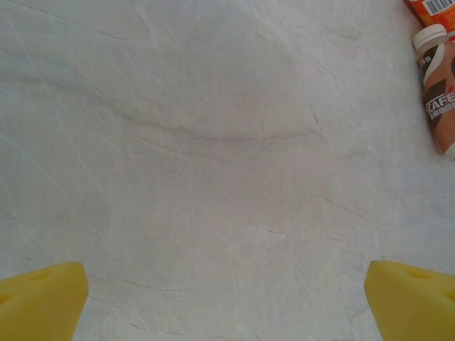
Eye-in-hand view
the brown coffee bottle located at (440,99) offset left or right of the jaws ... Right 25.1 cm.
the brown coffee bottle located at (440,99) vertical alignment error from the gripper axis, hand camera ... Up 0.7 cm.
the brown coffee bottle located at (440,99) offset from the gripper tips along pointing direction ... 25.5 cm.
